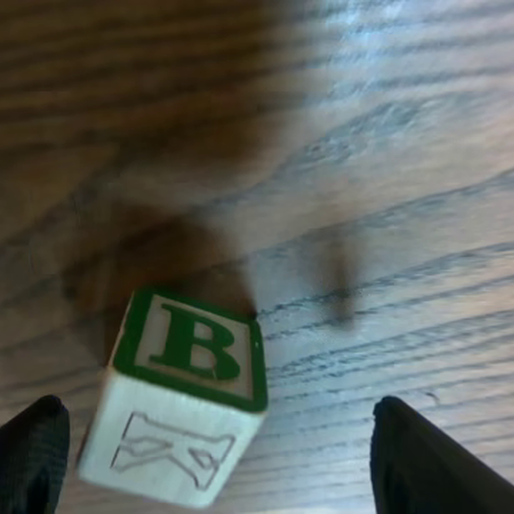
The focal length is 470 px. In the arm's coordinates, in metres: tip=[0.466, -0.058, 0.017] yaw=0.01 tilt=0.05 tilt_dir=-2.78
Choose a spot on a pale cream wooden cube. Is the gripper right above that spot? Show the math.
Pale cream wooden cube: at (184, 400)
Where the gripper would land: (208, 422)
Error right in the image ≈ -0.004 m
Error up in the image ≈ 0.015 m
Image right, in the arm's axes = (cos(yaw), sin(yaw)) = (cos(0.01), sin(0.01)) = (1.000, 0.010)
Image up, in the arm's axes = (-sin(yaw), cos(yaw)) = (-0.010, 1.000)
Move = error right × image right + error up × image up = -0.004 × (1.000, 0.010) + 0.015 × (-0.010, 1.000) = (-0.004, 0.015) m
Target = tip + move = (0.466, -0.058) + (-0.004, 0.015) = (0.462, -0.043) m
Length of the move = √((-0.004)² + 0.015²) = 0.016 m
Lined up (within 0.02 m)? 0.016 < 0.02, so yes
